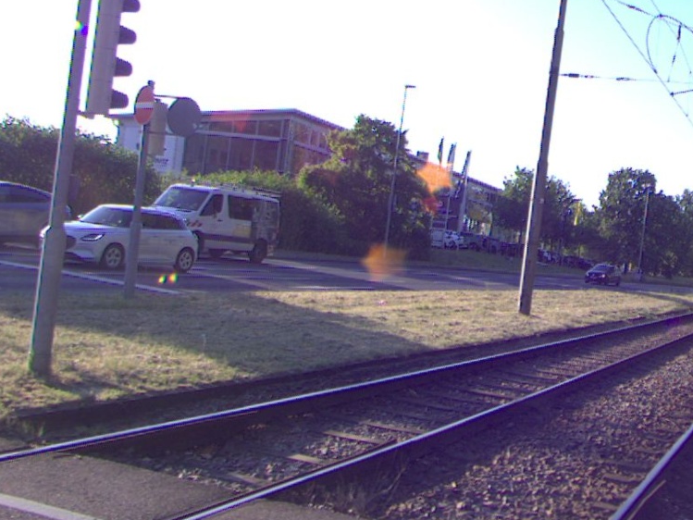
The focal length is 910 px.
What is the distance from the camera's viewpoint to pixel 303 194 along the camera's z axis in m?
49.3

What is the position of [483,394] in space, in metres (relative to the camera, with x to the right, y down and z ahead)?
(1.71, 1.62, 11.30)

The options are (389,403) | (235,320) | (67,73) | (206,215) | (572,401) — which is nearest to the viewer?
(67,73)

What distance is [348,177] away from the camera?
2218 inches

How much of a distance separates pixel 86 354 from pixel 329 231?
42.0 metres

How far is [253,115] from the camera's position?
76667 millimetres

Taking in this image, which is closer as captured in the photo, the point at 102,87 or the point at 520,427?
the point at 102,87

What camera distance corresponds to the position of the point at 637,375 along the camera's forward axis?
14.8 meters

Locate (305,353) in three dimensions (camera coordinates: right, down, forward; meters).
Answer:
(-0.45, 1.11, 11.59)

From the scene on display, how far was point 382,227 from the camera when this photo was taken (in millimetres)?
55432

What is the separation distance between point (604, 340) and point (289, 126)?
5809 centimetres

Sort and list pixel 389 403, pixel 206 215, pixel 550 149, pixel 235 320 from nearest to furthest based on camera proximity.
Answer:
1. pixel 389 403
2. pixel 235 320
3. pixel 550 149
4. pixel 206 215

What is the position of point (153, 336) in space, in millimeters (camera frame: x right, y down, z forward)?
(-2160, 857, 11372)

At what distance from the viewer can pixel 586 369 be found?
14.8 meters

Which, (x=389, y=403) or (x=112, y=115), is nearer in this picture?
(x=112, y=115)

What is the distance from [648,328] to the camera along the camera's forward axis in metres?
25.2

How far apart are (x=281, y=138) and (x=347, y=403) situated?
6836 cm

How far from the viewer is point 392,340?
14.1 metres

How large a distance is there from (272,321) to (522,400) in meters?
5.20

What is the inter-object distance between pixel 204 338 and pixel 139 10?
14.7 feet

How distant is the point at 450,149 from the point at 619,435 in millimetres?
60737

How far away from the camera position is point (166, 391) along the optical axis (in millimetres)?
8600

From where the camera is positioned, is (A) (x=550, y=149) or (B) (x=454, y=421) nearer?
(B) (x=454, y=421)
